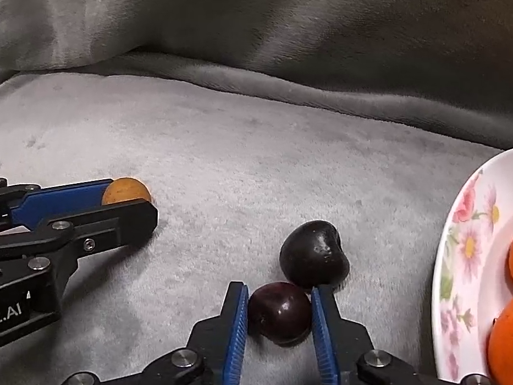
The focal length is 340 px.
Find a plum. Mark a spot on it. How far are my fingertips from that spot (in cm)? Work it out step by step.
Where the fingertips would meet: at (278, 301), depth ≈ 12.9 cm
Plum: at (279, 313), depth ≈ 11.3 cm
Ahead = object depth − fingertip depth = 11.3 − 12.9 = -1.6 cm
Right of the fingertips ≈ 0.0 cm
Down from the fingertips ≈ 0.0 cm
Straight-line distance = √(ahead² + right² + down²) = √((-1.6)² + 0.0² + 0.0²) = 1.6 cm
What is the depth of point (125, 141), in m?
0.19
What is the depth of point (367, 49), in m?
0.17
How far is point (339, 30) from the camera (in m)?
0.17
